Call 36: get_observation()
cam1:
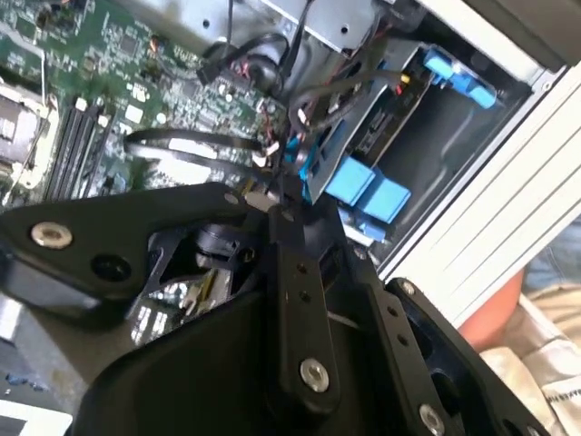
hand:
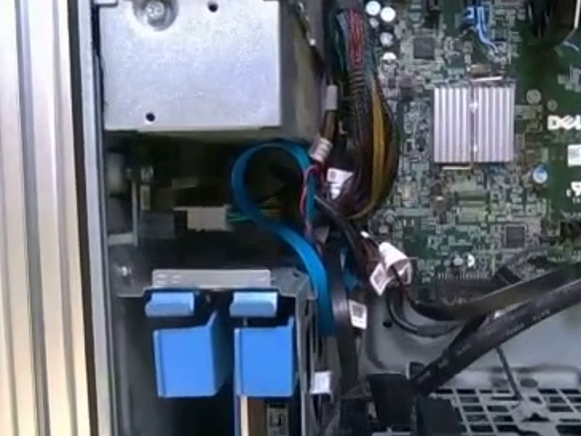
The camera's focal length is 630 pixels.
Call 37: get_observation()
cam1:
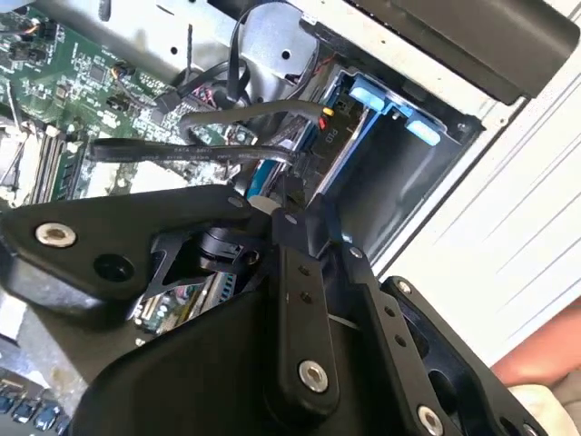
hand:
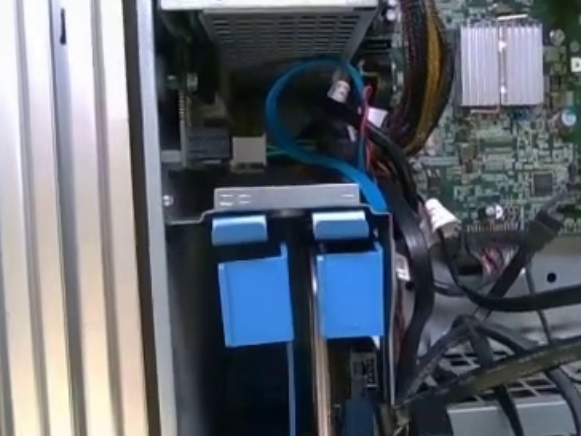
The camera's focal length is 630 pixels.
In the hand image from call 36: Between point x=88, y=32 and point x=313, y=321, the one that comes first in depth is point x=88, y=32.
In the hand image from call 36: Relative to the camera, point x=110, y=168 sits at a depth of 23 cm.
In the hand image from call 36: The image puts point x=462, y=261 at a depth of 35 cm.
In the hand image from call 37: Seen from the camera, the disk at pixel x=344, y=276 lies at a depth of 19 cm.
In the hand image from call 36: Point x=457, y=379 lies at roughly 37 cm from the camera.
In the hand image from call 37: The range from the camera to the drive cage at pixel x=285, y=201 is 19 cm.
